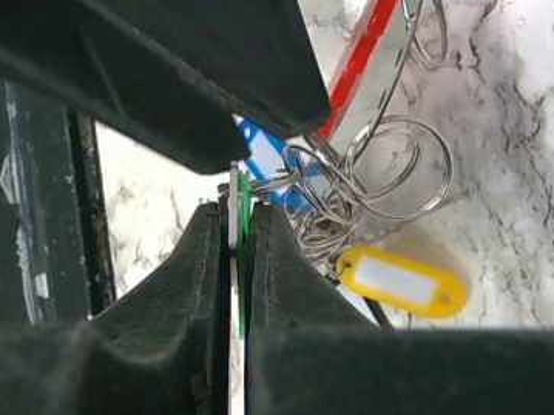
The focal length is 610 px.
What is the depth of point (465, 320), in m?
0.228
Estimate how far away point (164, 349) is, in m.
0.063
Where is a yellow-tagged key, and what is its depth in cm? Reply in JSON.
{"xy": [389, 278], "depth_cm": 23.1}
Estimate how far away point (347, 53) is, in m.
0.228
